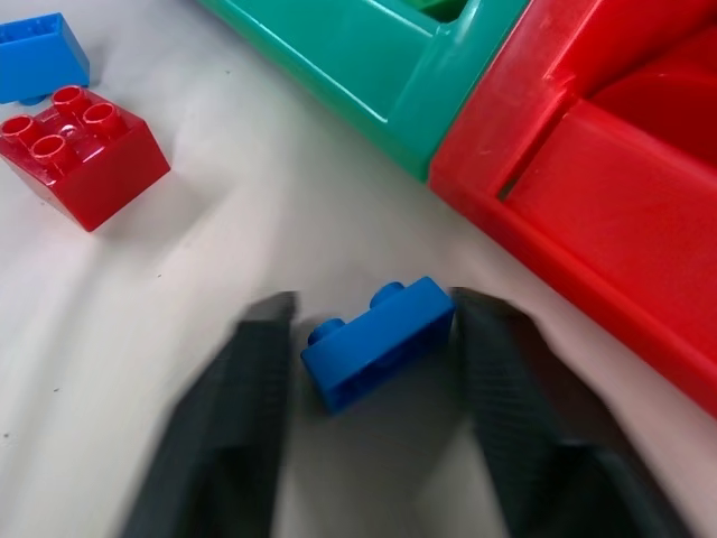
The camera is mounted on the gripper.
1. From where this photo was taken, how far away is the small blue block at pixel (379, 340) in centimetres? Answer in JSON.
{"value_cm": 8.5}
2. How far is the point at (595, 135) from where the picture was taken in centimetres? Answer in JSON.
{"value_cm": 6.5}
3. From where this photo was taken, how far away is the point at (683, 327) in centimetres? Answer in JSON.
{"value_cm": 6.2}
